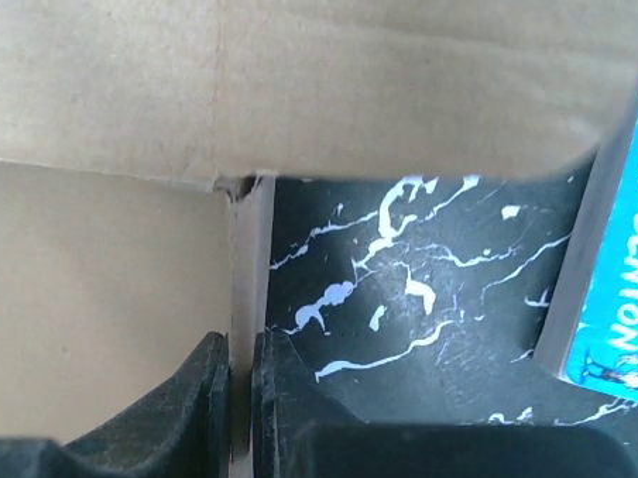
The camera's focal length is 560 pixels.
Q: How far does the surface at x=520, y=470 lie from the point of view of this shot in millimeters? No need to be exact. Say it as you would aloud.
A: thirty-six millimetres
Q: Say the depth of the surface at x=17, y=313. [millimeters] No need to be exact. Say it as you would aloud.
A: two hundred thirteen millimetres
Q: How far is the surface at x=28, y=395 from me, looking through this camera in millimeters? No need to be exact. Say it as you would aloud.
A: two hundred eleven millimetres
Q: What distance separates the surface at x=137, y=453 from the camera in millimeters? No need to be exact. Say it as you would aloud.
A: sixty-nine millimetres
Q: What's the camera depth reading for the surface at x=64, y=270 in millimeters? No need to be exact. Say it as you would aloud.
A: two hundred thirteen millimetres
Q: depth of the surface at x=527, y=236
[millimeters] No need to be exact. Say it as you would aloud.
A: two hundred thirty millimetres
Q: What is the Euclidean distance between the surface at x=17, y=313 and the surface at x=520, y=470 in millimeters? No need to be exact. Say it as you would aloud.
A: two hundred twenty-three millimetres
